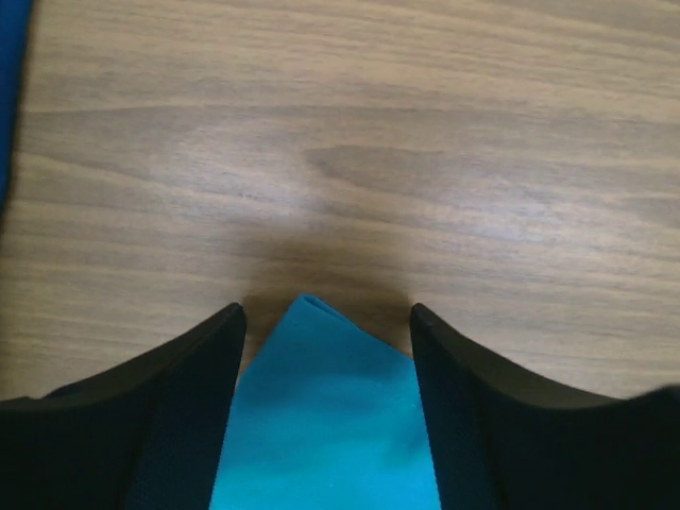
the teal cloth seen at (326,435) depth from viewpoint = 6.4in
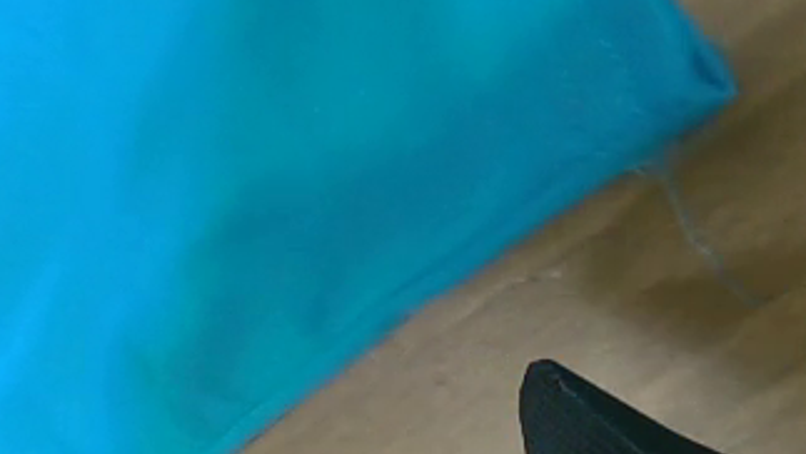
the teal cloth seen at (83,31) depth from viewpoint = 7.8in
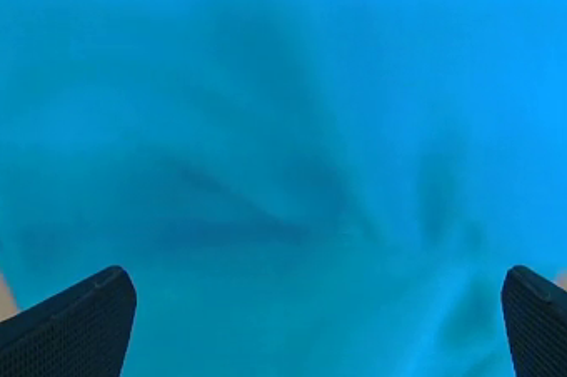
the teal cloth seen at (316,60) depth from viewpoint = 7.6in
